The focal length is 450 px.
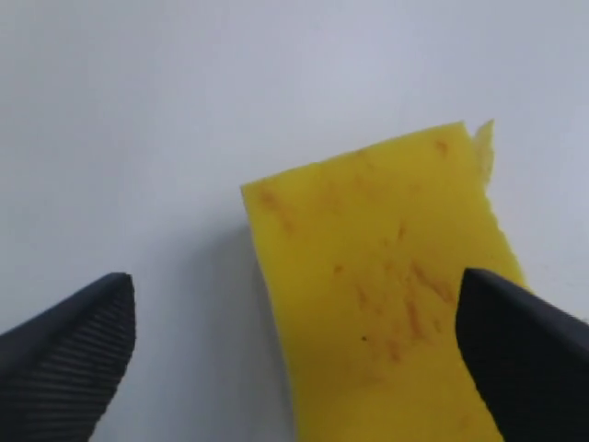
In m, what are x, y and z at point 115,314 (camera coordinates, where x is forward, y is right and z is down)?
(0.102, -0.039, 0.025)

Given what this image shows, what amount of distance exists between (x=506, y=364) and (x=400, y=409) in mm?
79

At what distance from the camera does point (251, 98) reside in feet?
0.869

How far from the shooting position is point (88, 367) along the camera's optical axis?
90 millimetres

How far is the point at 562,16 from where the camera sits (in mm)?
259

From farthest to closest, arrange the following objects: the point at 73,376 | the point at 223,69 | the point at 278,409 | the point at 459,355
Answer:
1. the point at 223,69
2. the point at 278,409
3. the point at 459,355
4. the point at 73,376

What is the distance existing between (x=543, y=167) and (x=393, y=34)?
0.364 ft

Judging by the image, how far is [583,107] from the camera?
0.245 metres

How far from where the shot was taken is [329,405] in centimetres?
16.3

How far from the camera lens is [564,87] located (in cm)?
24.9

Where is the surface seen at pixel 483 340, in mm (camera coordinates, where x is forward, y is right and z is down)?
(102, 43, 31)

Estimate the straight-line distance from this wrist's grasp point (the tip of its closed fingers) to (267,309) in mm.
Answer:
119

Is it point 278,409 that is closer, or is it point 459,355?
point 459,355

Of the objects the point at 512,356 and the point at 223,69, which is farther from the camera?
the point at 223,69

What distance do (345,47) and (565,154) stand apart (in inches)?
5.22

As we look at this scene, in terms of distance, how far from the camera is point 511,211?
0.773ft

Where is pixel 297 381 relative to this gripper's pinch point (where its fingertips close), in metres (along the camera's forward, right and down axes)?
(0.046, 0.000, 0.034)

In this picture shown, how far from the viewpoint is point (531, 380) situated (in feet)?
0.273

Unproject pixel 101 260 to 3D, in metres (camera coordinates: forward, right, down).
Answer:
(0.250, -0.105, 0.033)

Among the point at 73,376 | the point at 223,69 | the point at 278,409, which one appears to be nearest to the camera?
the point at 73,376

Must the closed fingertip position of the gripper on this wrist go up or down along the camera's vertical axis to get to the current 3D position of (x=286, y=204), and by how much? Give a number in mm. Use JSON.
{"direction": "up", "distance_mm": 30}

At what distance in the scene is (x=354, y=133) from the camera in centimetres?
25.3

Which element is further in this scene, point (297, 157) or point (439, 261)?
point (297, 157)

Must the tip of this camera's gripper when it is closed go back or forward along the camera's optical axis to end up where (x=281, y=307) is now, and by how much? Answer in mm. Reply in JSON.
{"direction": "forward", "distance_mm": 53}

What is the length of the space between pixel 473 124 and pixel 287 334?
6.18 inches
